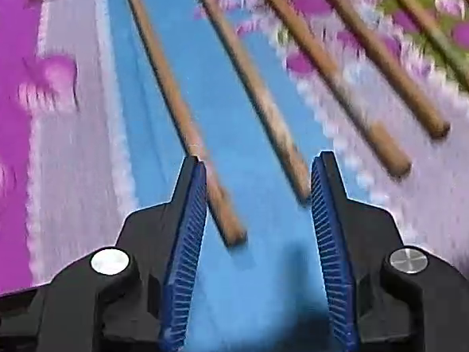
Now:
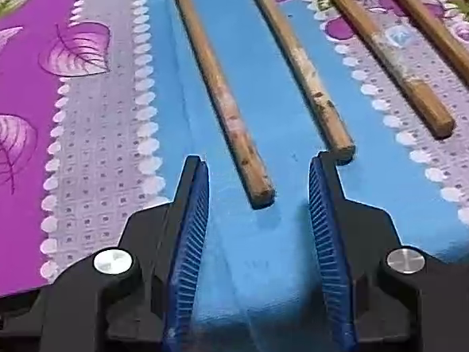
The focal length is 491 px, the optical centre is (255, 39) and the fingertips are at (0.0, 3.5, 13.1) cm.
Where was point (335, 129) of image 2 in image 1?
[300, 172]
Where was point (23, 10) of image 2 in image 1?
out of view
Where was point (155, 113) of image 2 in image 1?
[128, 153]
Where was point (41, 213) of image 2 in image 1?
[28, 257]
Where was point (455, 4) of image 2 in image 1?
[412, 38]
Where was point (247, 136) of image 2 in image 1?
[217, 179]
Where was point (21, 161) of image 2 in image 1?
[2, 203]
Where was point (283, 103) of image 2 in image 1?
[249, 145]
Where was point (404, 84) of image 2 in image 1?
[363, 124]
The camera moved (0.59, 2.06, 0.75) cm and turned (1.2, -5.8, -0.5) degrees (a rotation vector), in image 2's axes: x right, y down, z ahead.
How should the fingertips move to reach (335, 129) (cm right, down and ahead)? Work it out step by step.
Match in image 1: (300, 172)
Lens distortion: small
Corrected for the turn = (300, 172) rotated by (-1.2, 5.8, 0.5) degrees = (350, 186)
Disparity in y = 186 - 129 = 57 px
Pixels from centre = 186 - 39 = 147 px
Depth = (focal length * move down - pixels from centre * move ahead) / disparity = (491 * 2.06 - 147 * 0.75) / 57 = (1011.46 - 110.25) / 57 = 901.21 / 57 = 15.8 cm
Right of the camera = (x - centre x) * depth / focal length = (335 - 255) * 15.8 / 491 = 2.6 cm
Down from the camera = (y - centre y) * depth / focal length = (129 - 39) * 15.8 / 491 = 2.9 cm
From the fingertips = (right, down, depth) - fingertips = (2.6, 2.9, 15.8) - (0.0, 3.5, 13.1) = (2.6, -0.6, 2.7) cm
If I closed now, would that point be between the fingertips? no
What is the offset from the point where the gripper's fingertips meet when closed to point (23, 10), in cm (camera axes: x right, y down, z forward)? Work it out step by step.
Match in image 1: out of view, so can't triangulate
Estimated depth ≈ 26.9 cm
Right of the camera ≈ -13.8 cm
Down from the camera ≈ -1.7 cm
From the fingertips = (right, down, depth) - fingertips = (-13.8, -1.7, 26.9) - (0.0, 3.5, 13.1) = (-13.8, -5.2, 13.8) cm
If I closed now, would that point be between the fingertips? no
